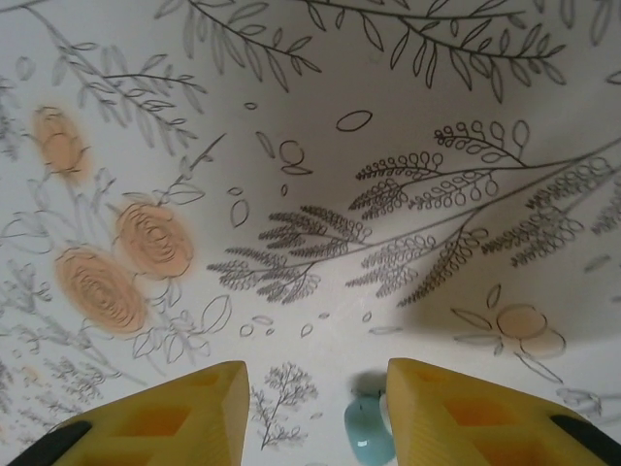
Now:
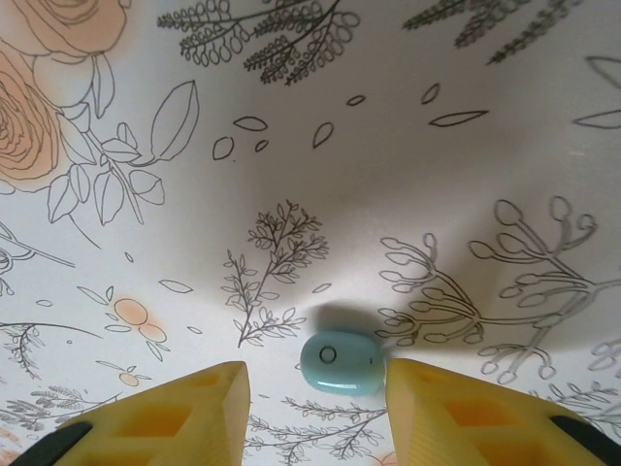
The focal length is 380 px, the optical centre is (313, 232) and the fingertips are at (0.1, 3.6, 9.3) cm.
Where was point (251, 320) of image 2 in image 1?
[270, 432]
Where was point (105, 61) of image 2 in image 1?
[175, 281]
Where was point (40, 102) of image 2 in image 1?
[135, 295]
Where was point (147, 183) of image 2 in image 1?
[199, 343]
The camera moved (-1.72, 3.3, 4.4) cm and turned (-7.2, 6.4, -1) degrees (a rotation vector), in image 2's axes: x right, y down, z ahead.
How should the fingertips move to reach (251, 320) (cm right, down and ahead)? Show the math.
Match in image 1: (270, 432)
Lens distortion: small
Without the rotation = (270, 432) rotated by (7.2, -6.4, 1) degrees = (227, 376)
Shift in y = 376 − 320 = 56 px
Pixels from centre = 376 − 232 = 144 px
Depth = (focal length × move down − pixels from centre × move ahead) / shift = (380 × 3.3 − 144 × 4.4) / 56 = (1254 − 633.6) / 56 = 620.4 / 56 = 11.1 cm
Right of the camera = (x − centre x) × depth / focal length = (251 − 313) × 11.1 / 380 = -1.8 cm
Down from the camera = (y − centre y) × depth / focal length = (320 − 232) × 11.1 / 380 = 2.6 cm
From the fingertips = (right, down, depth) − fingertips = (-1.8, 2.6, 11.1) − (0.1, 3.6, 9.3) = (-1.9, -1.0, 1.8) cm
Between the fingers? no
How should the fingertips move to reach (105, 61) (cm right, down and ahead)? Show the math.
Match in image 1: (175, 281)
Lens distortion: small
Without the rotation = (175, 281) rotated by (7.2, -6.4, 1) degrees = (126, 231)
Shift in y = 231 − 61 = 170 px
Pixels from centre = 231 − 232 = -1 px
Depth = (focal length × move down − pixels from centre × move ahead) / shift = (380 × 3.3 − (-1) × 4.4) / 170 = (1254 − (-4.4)) / 170 = 1258.4 / 170 = 7.4 cm
Right of the camera = (x − centre x) × depth / focal length = (105 − 313) × 7.4 / 380 = -4.1 cm
Down from the camera = (y − centre y) × depth / focal length = (61 − 232) × 7.4 / 380 = -3.3 cm
From the fingertips = (right, down, depth) − fingertips = (-4.1, -3.3, 7.4) − (0.1, 3.6, 9.3) = (-4.2, -6.9, -1.9) cm
Between the fingers? no
